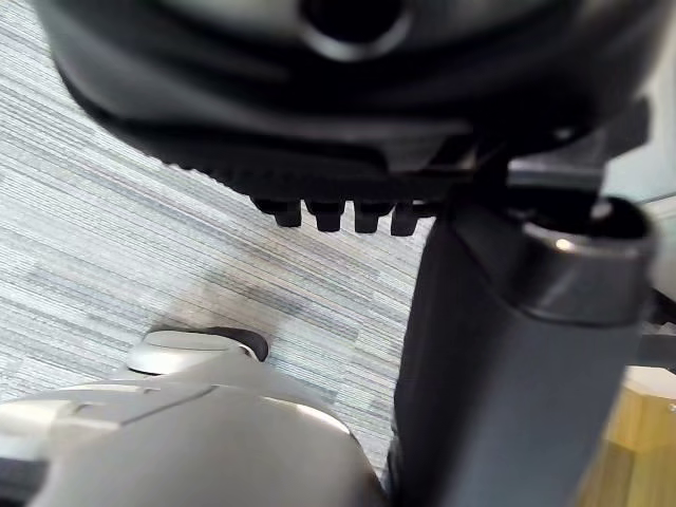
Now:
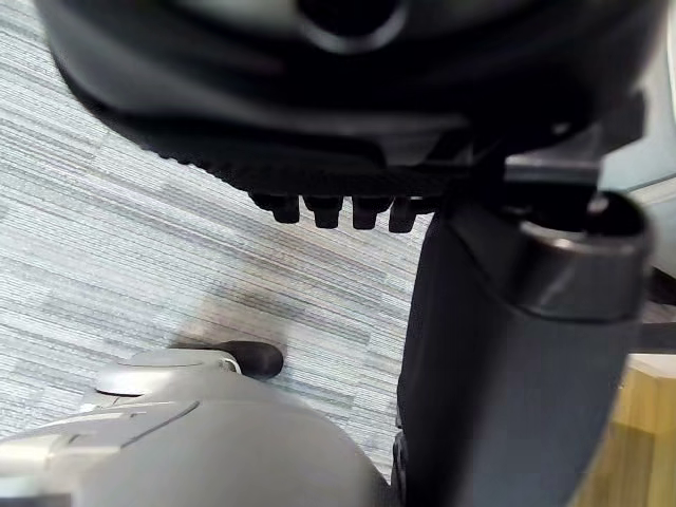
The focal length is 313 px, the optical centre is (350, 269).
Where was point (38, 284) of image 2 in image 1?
[26, 254]
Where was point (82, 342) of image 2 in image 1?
[65, 316]
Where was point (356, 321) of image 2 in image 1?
[345, 317]
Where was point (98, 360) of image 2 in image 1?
[80, 335]
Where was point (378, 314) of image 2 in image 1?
[368, 311]
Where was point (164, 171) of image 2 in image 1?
hidden
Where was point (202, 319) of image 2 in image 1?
[189, 302]
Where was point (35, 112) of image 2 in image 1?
[39, 83]
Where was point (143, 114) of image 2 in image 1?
on the gripper
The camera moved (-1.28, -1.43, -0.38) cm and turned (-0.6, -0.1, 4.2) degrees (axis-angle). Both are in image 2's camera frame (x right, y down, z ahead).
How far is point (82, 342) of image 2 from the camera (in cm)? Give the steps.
In image 1: (65, 316)
Lens distortion: small
Without the rotation = (65, 316) rotated by (0.6, 0.1, -4.2) degrees = (71, 333)
Disparity in x = 71 - 82 = -11 px
Pixels from centre = 71 - 350 = -279 px
Depth = (focal length * move right - pixels from centre * move ahead) / disparity = (313 * (-1.28) - (-279) * (-0.38)) / (-11) = (-400.64 - 106.02) / (-11) = -506.66 / (-11) = 46.1 cm
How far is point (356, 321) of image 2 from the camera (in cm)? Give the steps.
In image 1: (345, 317)
Lens distortion: small
Without the rotation = (345, 317) rotated by (0.6, 0.1, -4.2) degrees = (349, 314)
Disparity in x = 349 - 356 = -7 px, too small to triangulate
Depth by eye ~ 59.0 cm
